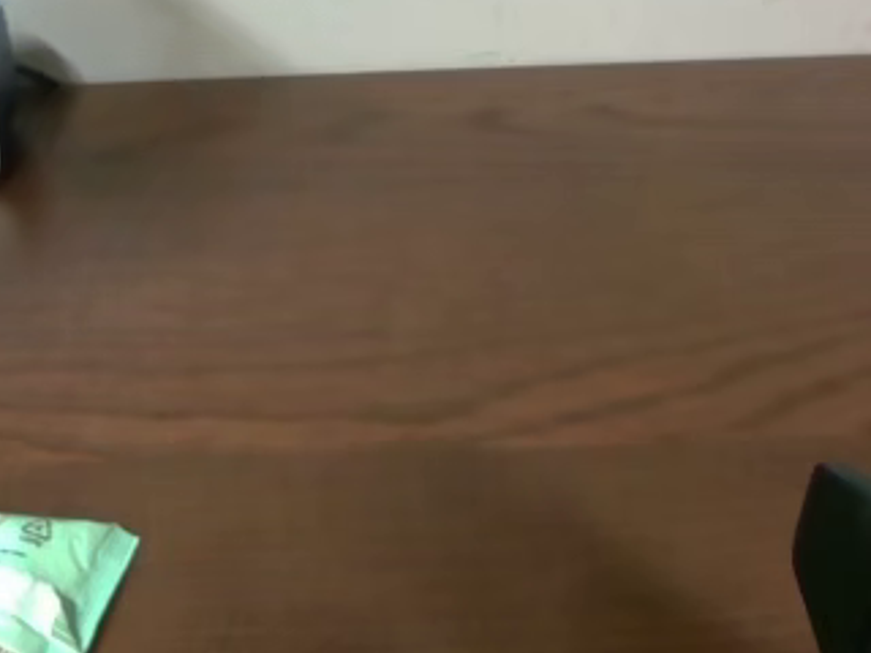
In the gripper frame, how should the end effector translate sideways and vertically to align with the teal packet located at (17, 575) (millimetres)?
left by 94 millimetres, then down by 125 millimetres
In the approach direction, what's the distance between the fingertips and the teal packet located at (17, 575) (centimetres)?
11.7 centimetres
